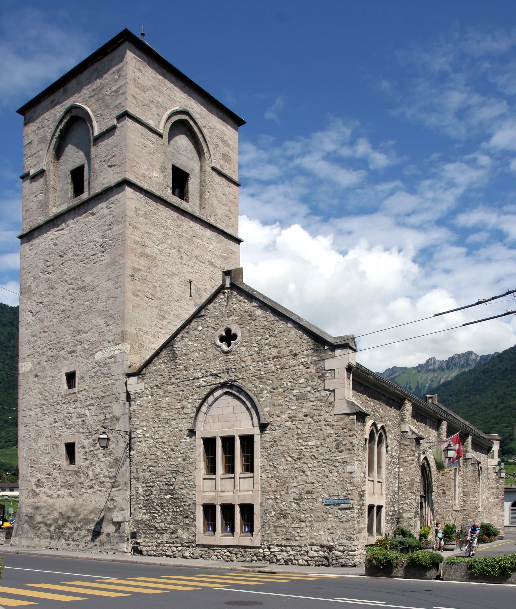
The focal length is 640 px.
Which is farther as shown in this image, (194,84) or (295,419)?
(194,84)

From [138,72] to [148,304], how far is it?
33.9 feet

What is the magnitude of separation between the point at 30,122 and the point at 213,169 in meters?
9.47

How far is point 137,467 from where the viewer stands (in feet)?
76.5

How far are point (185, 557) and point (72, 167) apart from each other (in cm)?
1791

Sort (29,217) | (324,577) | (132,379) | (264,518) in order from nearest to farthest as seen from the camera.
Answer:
1. (324,577)
2. (264,518)
3. (132,379)
4. (29,217)

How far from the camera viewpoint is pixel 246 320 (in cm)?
2180

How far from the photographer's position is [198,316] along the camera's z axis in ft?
75.8

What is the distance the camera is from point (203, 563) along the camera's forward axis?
20.0 metres

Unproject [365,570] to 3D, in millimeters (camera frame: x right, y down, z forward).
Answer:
(2814, 6952, 16844)

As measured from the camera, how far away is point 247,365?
21.5 metres

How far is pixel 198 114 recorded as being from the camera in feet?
103

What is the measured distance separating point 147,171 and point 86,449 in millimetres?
11740

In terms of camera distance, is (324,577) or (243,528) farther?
(243,528)

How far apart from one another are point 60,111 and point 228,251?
10.3m

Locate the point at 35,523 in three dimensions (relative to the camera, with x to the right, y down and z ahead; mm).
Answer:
(-9072, 8932, 26312)

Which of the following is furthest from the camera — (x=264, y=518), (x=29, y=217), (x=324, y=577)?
(x=29, y=217)

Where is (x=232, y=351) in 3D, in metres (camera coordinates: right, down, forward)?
(-0.87, 1.62, 21.98)

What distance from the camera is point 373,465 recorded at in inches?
853

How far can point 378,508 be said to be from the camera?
21734 millimetres

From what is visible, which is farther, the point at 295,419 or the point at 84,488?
the point at 84,488

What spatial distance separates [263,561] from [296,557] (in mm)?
1208

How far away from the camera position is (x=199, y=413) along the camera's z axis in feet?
73.1
